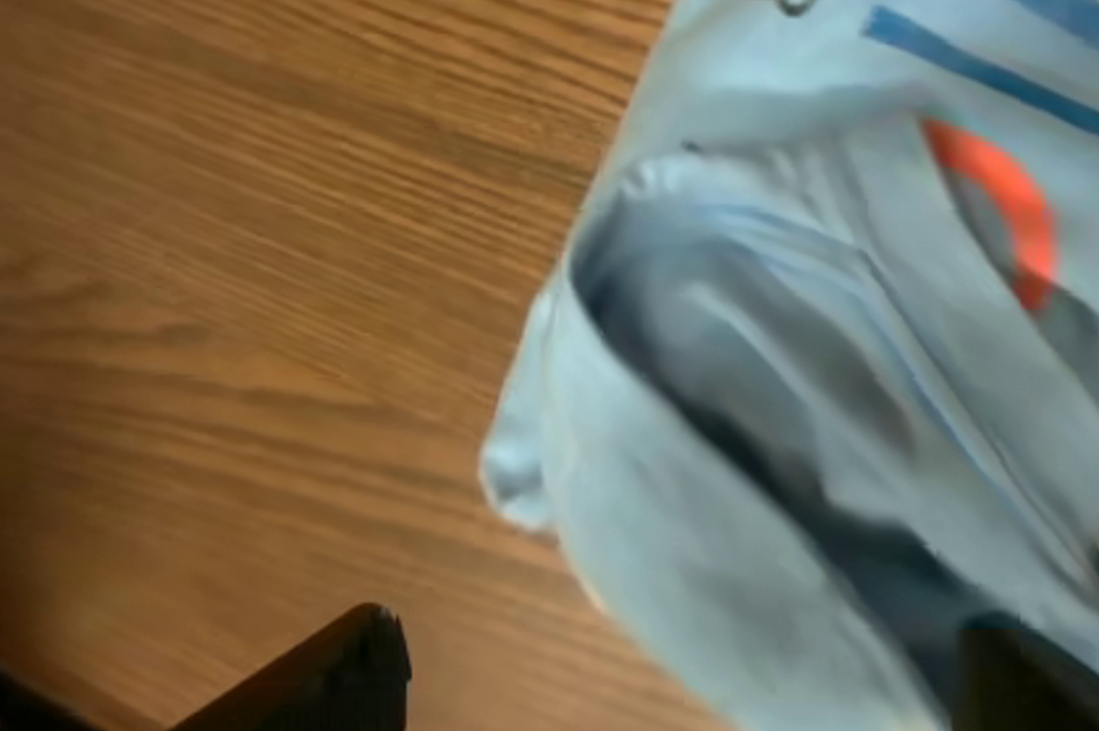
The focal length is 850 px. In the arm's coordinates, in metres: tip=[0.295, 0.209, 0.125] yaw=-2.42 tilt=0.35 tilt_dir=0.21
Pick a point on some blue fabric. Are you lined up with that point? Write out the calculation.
Blue fabric: pixel (822, 446)
Spot straight below the gripper: (795, 430)
Error right in the picture ≈ 0.005 m
Error up in the picture ≈ -0.002 m
Picture right, in the arm's axes = (cos(yaw), sin(yaw)) = (cos(-2.42), sin(-2.42)) = (-0.751, -0.661)
Picture up, in the arm's axes = (-sin(yaw), cos(yaw)) = (0.661, -0.751)
Move = error right * picture right + error up * picture up = 0.005 * (-0.751, -0.661) + (-0.002) * (0.661, -0.751) = (-0.005, -0.002) m
Goal = tip + move = (0.295, 0.209) + (-0.005, -0.002) = (0.290, 0.207) m
Distance to move = sqrt((-0.005)^2 + (-0.002)^2) = 0.005 m
Lined up (within 0.02 m)? 0.005 < 0.02, so yes
